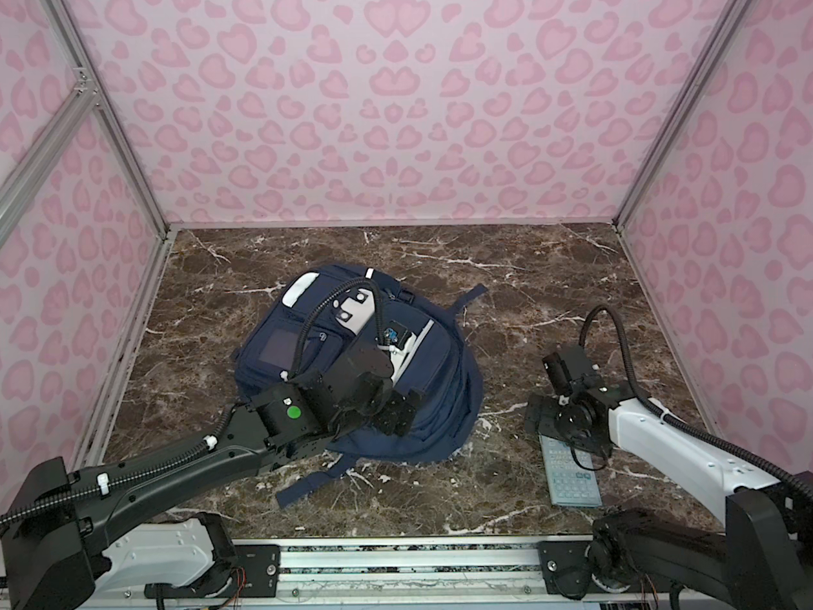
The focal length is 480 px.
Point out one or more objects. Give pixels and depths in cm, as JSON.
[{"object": "aluminium front rail frame", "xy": [352, 577], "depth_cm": 74.9}]
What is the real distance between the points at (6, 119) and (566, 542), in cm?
110.5
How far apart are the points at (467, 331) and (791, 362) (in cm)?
53.9
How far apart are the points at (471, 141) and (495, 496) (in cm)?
72.4
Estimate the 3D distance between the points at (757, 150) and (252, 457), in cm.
96.5
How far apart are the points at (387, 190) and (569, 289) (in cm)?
48.5
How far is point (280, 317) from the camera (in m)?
0.963
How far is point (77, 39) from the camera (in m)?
0.882
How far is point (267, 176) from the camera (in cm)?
115.6
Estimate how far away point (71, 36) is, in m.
0.872
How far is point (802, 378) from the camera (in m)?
0.776
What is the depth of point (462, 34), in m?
0.919
